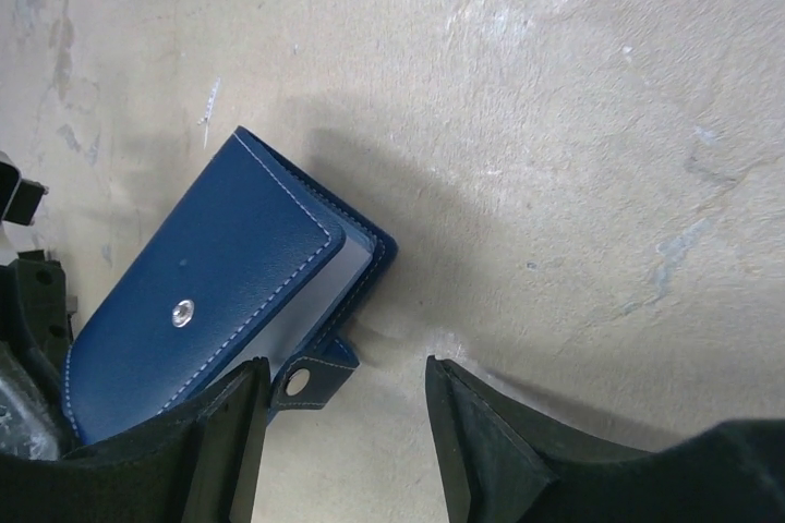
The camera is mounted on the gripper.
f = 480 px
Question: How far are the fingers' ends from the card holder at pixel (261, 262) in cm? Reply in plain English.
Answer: The straight-line distance between the gripper tips and the card holder at pixel (261, 262) is 4.0 centimeters.

